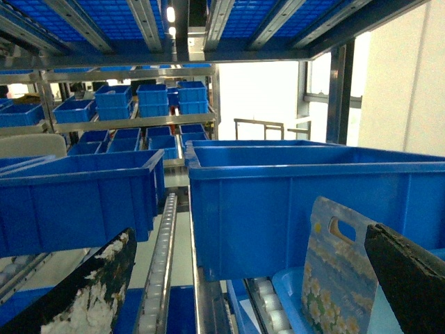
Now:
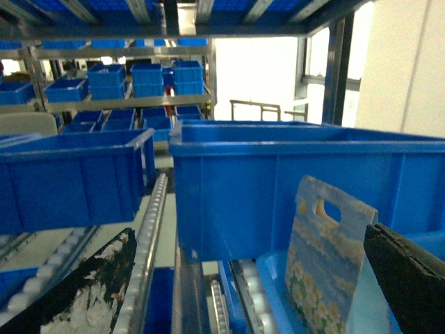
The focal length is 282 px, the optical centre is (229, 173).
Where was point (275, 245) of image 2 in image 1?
[291, 263]
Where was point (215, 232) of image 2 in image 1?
[233, 251]
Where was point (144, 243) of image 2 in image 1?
[159, 262]
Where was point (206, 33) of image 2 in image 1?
[215, 59]
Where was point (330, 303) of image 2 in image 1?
[349, 318]
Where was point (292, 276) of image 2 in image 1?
[309, 293]
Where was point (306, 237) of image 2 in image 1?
[322, 255]
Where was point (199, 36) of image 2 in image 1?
[207, 62]
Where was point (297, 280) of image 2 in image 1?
[314, 296]
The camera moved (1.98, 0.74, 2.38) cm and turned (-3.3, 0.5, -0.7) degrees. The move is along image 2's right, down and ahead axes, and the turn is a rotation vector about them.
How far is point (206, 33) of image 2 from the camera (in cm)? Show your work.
Match in image 1: (215, 59)
Lens distortion: small
Corrected for the turn = (215, 59) rotated by (3.3, -0.5, 0.7) degrees = (214, 39)
Parallax in x = 214 - 206 = 8 px, too small to triangulate
Estimated depth ≈ 85.9 cm
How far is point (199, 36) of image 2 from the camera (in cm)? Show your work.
Match in image 1: (207, 62)
Lens distortion: small
Corrected for the turn = (207, 62) rotated by (3.3, -0.5, 0.7) degrees = (205, 42)
Parallax in x = 205 - 199 = 6 px, too small to triangulate
Estimated depth ≈ 86.1 cm
